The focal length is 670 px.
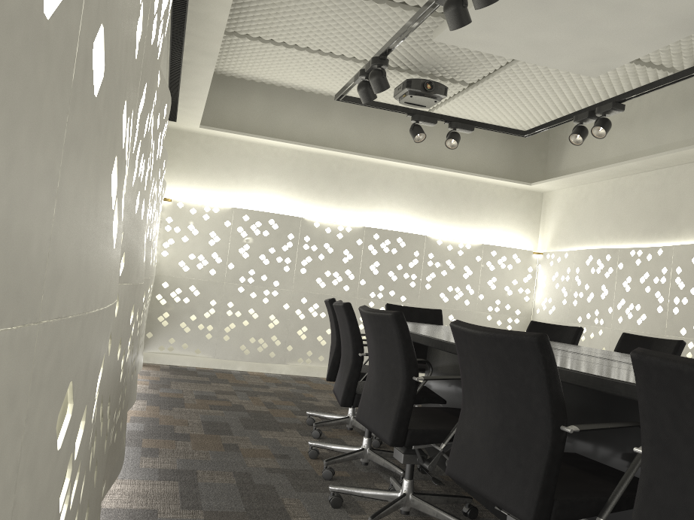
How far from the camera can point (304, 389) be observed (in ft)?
17.2

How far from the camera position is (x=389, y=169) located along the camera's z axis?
6282 mm

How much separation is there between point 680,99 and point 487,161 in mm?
1912

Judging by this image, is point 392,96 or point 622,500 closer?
point 622,500

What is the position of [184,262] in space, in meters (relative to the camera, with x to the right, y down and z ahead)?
(-1.37, 0.02, 5.62)

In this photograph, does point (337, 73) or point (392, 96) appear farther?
point (392, 96)

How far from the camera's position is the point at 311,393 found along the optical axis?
5.06 m

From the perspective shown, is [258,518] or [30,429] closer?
[30,429]

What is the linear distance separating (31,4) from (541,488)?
1.53 metres

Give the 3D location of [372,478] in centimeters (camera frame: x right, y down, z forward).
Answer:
(11, 96, 292)

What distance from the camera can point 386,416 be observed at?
2.28 meters

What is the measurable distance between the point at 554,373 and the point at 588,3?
1975 mm

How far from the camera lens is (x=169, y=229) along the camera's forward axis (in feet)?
18.8

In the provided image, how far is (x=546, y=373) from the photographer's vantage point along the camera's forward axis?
1.56 meters

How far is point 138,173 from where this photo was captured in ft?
4.56

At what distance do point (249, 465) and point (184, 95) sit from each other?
2757 millimetres

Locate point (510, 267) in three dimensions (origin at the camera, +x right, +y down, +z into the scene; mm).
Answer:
(1620, 74, 6609)

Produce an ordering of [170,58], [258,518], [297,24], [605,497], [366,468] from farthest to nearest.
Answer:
[297,24], [170,58], [366,468], [258,518], [605,497]

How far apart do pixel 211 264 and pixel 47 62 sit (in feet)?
17.8

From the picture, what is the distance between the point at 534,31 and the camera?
3220 millimetres

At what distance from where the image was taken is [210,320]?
18.6ft

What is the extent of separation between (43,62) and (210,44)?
3422 millimetres

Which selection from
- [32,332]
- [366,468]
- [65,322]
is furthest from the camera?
[366,468]
